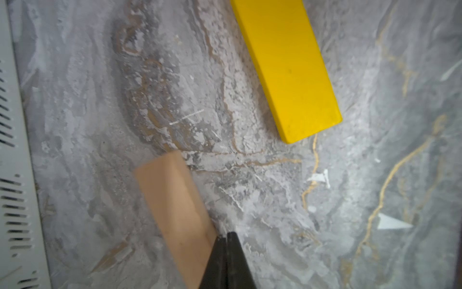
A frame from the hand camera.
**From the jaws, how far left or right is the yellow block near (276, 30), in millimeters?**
That's 25 millimeters right.

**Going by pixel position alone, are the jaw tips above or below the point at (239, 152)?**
In the photo, the jaw tips are below the point at (239, 152).

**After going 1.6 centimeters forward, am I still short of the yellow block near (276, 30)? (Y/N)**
Y.

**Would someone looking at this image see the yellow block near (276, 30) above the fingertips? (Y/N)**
Y.

